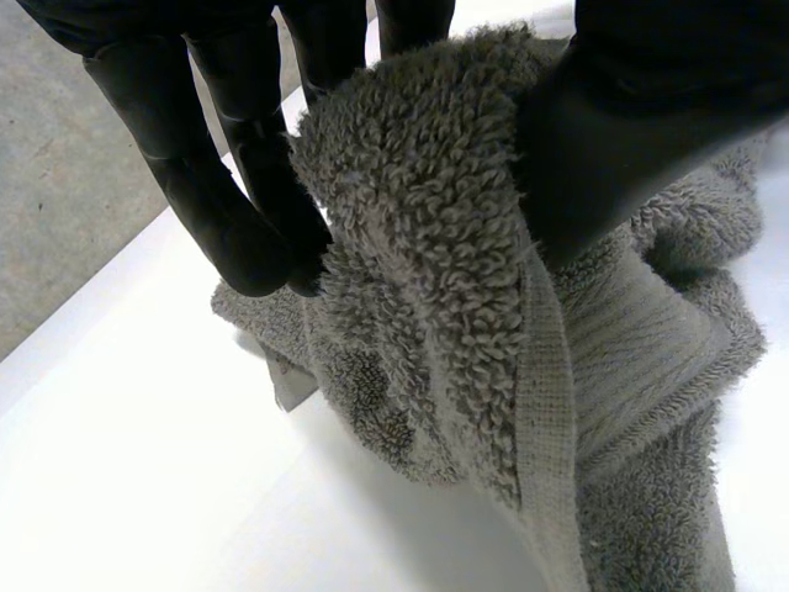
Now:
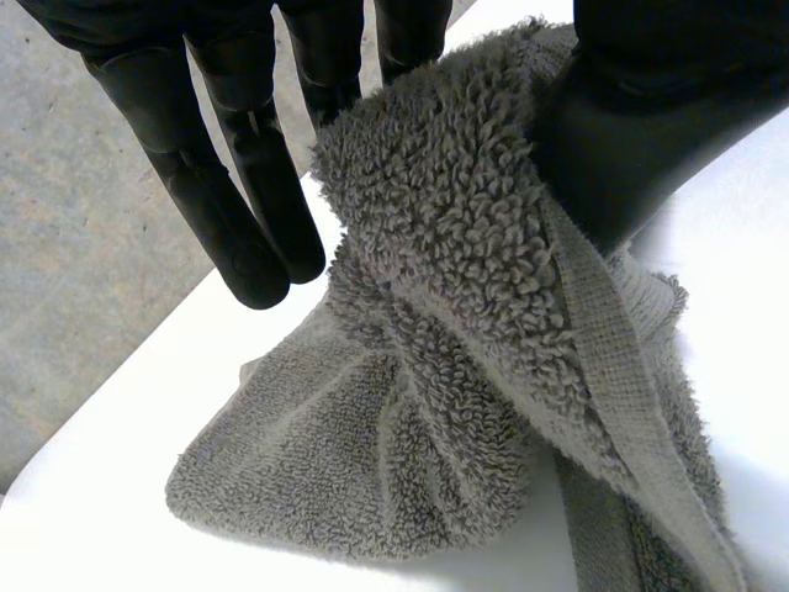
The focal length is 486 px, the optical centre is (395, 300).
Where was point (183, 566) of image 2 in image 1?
[73, 562]
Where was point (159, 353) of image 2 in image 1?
[57, 339]
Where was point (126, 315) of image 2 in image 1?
[19, 297]
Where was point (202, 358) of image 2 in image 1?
[103, 348]
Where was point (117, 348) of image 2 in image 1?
[9, 332]
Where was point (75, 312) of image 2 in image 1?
out of view
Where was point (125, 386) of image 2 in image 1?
[17, 374]
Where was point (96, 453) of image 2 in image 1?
out of view
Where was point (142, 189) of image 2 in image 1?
[37, 165]
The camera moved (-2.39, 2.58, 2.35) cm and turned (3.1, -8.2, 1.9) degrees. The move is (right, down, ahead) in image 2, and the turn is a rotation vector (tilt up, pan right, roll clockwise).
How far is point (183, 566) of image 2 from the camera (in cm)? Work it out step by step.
Same point in image 1: (73, 562)
Lens distortion: small
With the camera's turn undone = (73, 562) rotated by (-3.1, 8.2, -1.9) degrees = (166, 584)
Parallax in y = 584 - 566 = 18 px
Pixels from centre = 584 - 300 = 284 px
Depth = (focal length × move down - pixels from centre × move ahead) / parallax = (486 × 2.58 - 284 × 2.35) / 18 = (1253.88 - 667.4) / 18 = 586.48 / 18 = 32.6 cm
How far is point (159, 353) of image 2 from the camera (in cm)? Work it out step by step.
Same point in image 1: (57, 339)
Lens distortion: small
With the camera's turn undone = (57, 339) rotated by (-3.1, 8.2, -1.9) degrees = (152, 371)
Parallax in y = 371 - 353 = 18 px
Pixels from centre = 371 - 300 = 71 px
Depth = (focal length × move down - pixels from centre × move ahead) / parallax = (486 × 2.58 - 71 × 2.35) / 18 = (1253.88 - 166.85) / 18 = 1087.03 / 18 = 60.4 cm
